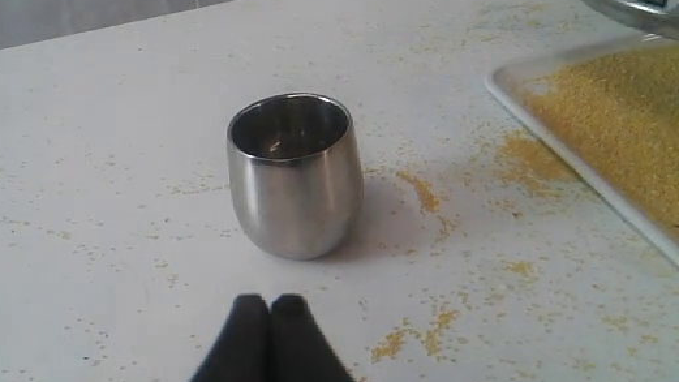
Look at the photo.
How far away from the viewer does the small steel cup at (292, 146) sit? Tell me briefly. That's 36.8 centimetres.
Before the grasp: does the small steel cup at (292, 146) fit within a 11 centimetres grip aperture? yes
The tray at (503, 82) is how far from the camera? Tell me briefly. It's roughly 48.1 centimetres from the lens.
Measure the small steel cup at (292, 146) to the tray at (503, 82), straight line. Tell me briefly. That's roughly 20.6 centimetres.
